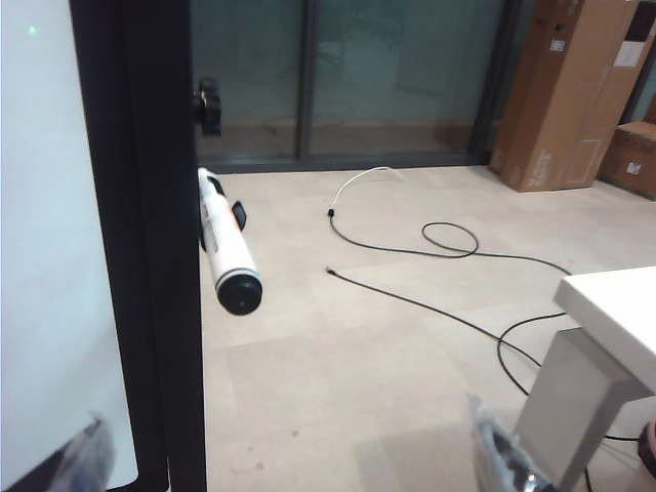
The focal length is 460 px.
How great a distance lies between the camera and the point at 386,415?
3.707ft

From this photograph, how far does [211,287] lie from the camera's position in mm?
1495

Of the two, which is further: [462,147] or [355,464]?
[462,147]

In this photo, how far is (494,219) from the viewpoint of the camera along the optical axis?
2156mm

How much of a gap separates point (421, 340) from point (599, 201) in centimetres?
169.1

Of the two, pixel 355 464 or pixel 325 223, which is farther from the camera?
pixel 325 223

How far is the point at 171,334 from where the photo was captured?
8.28 inches

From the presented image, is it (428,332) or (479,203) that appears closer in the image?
(428,332)

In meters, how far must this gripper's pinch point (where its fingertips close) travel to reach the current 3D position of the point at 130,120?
0.122

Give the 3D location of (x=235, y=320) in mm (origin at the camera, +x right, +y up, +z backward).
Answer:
(-292, -224, -1381)

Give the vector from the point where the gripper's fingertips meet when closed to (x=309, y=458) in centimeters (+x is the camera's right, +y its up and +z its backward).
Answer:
(-4.5, -42.6, -91.5)

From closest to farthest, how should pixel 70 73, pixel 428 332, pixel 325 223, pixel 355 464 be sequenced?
1. pixel 70 73
2. pixel 355 464
3. pixel 428 332
4. pixel 325 223

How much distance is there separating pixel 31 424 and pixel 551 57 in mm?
2480

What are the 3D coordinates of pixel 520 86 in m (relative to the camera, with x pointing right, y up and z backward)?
(0.948, 0.804, -2.384)

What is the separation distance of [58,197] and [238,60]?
2064 mm

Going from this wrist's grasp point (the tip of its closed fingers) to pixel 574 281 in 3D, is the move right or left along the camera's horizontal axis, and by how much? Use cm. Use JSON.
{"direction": "right", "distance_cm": 19.7}

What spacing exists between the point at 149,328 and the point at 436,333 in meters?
1.286

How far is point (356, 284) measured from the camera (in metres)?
1.597

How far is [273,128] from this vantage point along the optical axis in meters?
2.276

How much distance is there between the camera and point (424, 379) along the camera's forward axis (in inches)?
48.98

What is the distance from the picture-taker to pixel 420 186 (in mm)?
2425

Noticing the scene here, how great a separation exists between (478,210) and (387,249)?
0.654 meters

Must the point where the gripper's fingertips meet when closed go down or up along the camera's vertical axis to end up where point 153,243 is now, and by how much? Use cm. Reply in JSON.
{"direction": "up", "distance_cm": 3.8}

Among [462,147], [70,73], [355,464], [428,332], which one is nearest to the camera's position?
[70,73]

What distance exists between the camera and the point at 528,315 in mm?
1542

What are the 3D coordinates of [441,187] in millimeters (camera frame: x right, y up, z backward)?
(562, 301, -2440)

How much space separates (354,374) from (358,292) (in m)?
0.371
